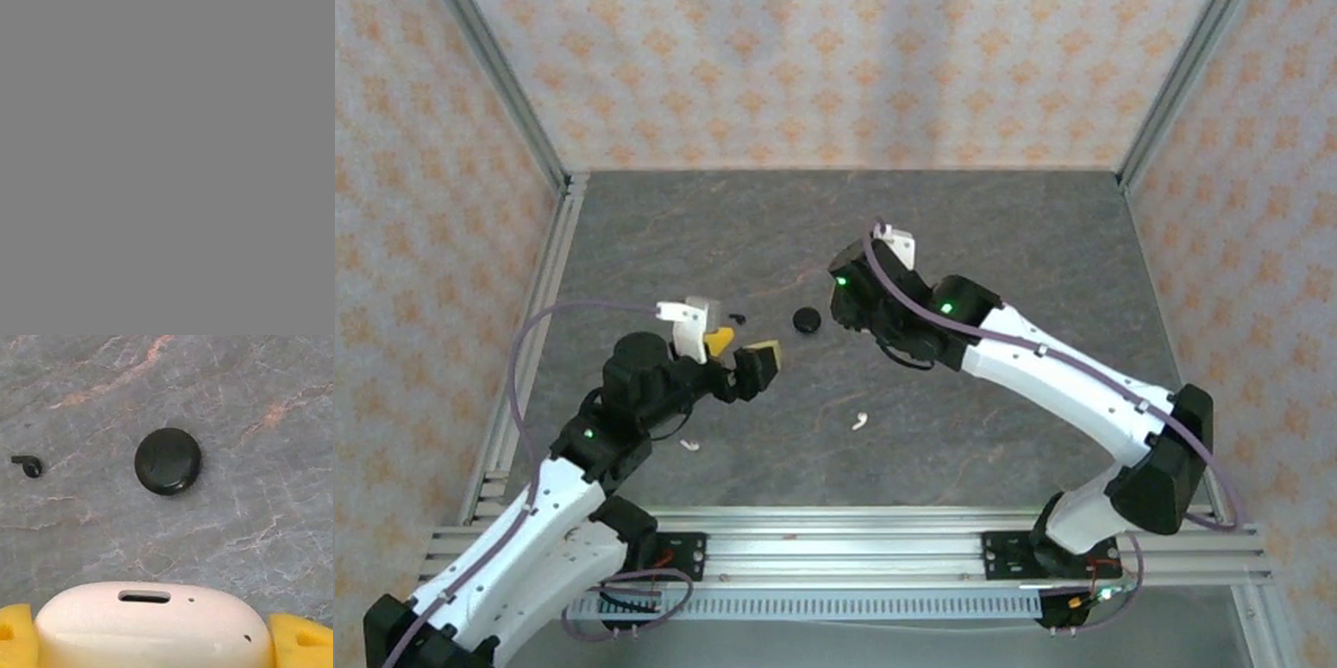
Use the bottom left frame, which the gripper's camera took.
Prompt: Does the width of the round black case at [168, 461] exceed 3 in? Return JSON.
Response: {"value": false}

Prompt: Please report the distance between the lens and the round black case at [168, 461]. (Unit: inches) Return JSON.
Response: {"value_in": 13.6}

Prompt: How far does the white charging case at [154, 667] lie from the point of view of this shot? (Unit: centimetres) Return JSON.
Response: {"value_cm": 7.8}

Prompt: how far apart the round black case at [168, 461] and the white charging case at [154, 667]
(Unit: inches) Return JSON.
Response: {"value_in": 10.6}

